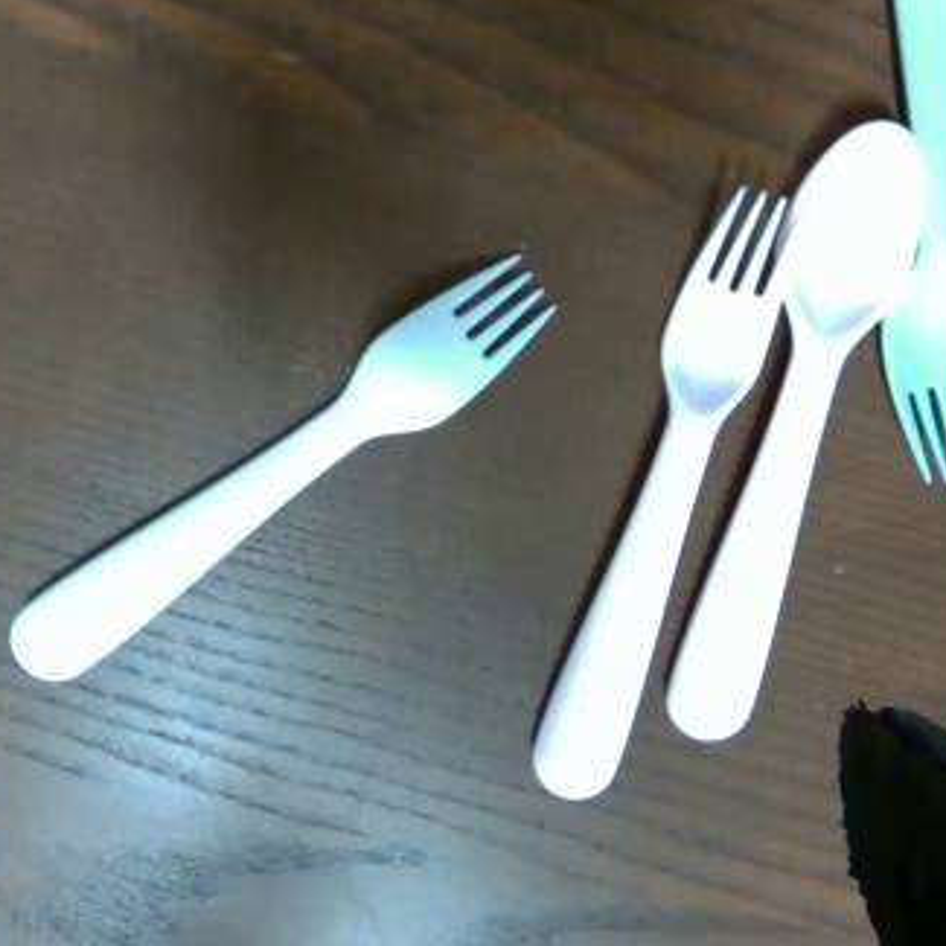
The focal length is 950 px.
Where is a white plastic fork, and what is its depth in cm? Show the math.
Pixel: (449, 347)
Edge pixels: (26, 667), (535, 285)
Apparent size = √((535 − 26)² + (667 − 285)²) = 636 px
Real size ≈ 16.0 cm
Depth = focal length × real size / apparent size = 950 × 16.0 / 636 = 23.9 cm
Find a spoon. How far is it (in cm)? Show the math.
Pixel: (857, 213)
Edge pixels: (723, 736), (882, 119)
Apparent size = √((882 − 723)² + (736 − 119)²) = 637 px
Real size ≈ 16.0 cm
Depth = focal length × real size / apparent size = 950 × 16.0 / 637 = 23.9 cm
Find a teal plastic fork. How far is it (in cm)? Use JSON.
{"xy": [927, 336], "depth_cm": 24.0}
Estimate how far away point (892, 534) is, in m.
0.249
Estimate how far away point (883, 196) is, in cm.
23.0
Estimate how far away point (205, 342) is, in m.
0.234
